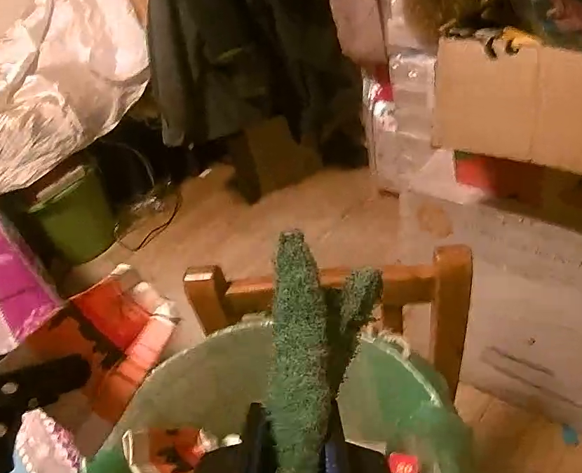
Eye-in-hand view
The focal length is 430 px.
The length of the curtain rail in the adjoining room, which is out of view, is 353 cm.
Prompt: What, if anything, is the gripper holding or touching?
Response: It appears to be a textured dark green object.

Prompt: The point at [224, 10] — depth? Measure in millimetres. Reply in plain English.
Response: It's about 1009mm away.

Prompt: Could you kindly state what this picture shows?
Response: The picture shows a fuzzy-looking dark green object in front of a green container and a wooden chair, in a cluttered room with boxes and hanging clothes.

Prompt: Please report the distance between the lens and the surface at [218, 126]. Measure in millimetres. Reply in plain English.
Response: 1212mm, roughly.

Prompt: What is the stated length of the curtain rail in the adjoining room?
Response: 353 cm

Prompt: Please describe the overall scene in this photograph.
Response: The photograph shows a cluttered indoor space with a wooden floor, cardboard boxes on the right and dark clothing hanging in the background. In the foreground, a textured dark green object stands upright in front of a translucent green container with assorted items in it. The top of a wooden chair is visible just behind the container.

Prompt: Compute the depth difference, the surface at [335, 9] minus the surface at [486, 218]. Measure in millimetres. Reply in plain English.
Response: 471mm more distance.

